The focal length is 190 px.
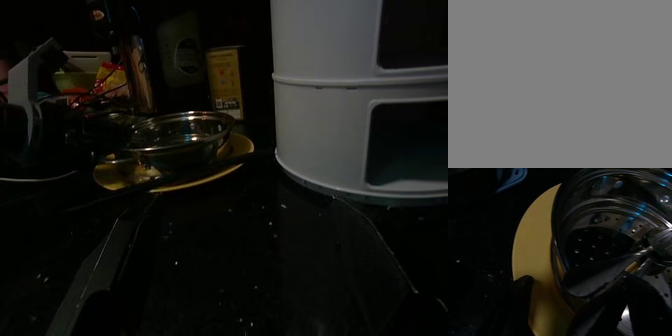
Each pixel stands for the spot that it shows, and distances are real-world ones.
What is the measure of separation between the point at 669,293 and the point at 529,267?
128 mm

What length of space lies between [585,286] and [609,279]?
18 mm

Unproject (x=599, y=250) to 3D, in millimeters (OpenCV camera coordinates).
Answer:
(37, -1, 179)

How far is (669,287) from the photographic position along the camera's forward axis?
0.17 meters

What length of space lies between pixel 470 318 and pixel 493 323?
0.08 meters

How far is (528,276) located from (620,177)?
12.9 centimetres

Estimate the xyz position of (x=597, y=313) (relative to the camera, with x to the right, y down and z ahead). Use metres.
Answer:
(0.019, 0.031, 0.093)

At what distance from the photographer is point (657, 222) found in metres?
0.19

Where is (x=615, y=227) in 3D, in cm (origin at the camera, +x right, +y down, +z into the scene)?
(5.7, -2.5, 19.3)

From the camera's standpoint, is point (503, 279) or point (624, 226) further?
point (624, 226)

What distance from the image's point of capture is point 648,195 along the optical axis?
184mm

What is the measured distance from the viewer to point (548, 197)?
0.18m

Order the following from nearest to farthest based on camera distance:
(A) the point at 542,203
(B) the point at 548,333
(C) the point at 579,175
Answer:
(B) the point at 548,333 → (C) the point at 579,175 → (A) the point at 542,203

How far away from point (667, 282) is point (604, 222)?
0.08 m

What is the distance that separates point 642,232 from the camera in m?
0.19

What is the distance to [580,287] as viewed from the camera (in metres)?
0.12

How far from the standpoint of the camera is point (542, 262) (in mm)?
145

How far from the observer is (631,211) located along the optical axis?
0.631 feet

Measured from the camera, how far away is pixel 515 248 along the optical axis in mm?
153

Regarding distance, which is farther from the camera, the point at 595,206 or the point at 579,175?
the point at 595,206

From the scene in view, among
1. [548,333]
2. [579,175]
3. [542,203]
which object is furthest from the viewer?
[542,203]

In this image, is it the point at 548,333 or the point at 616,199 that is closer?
the point at 548,333

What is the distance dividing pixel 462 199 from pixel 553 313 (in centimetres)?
14.2
